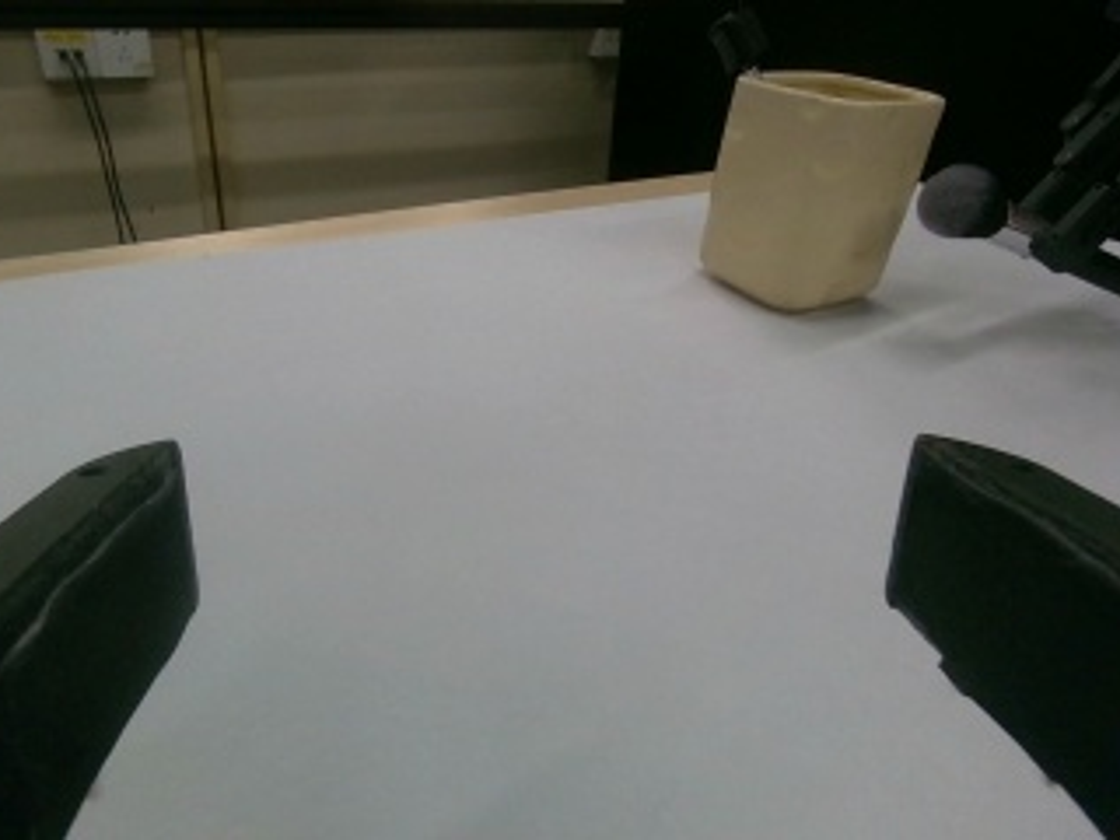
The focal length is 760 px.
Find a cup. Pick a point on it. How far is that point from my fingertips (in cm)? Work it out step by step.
Where the fingertips would meet: pixel (531, 471), depth ≈ 11.4 cm
Cup: pixel (827, 131), depth ≈ 35.5 cm
Ahead = object depth - fingertip depth = 35.5 - 11.4 = 24.1 cm
Right of the fingertips ≈ 16.0 cm
Down from the fingertips ≈ -14.4 cm
Total distance = √(ahead² + right² + down²) = √(24.1² + 16.0² + (-14.4)²) = 32.3 cm
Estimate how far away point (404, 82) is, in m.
1.53
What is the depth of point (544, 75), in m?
1.67
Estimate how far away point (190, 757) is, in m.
0.18
